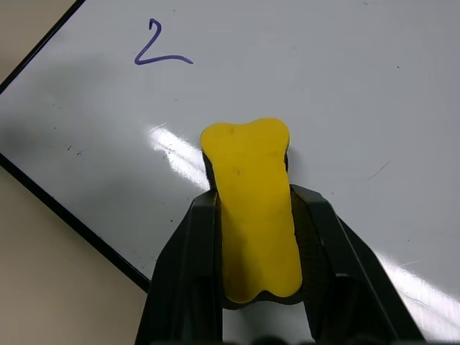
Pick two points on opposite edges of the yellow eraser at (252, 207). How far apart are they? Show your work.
Actual span ≈ 6.1 cm
Opposite edges: (243, 124), (261, 290)
Apparent span = √((261 − 243)² + (290 − 124)²) = 167 px
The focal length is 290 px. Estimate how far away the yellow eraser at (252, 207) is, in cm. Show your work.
Depth = focal length × actual span ÷ apparent span = 290 × 6.1 ÷ 167 = 10.6 cm
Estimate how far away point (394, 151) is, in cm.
12.0
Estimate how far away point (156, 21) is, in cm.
16.5
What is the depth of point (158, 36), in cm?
16.1
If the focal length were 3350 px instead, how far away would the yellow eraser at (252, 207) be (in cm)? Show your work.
Depth = focal length × actual span ÷ apparent span = 3350 × 6.1 ÷ 167 = 122.4 cm
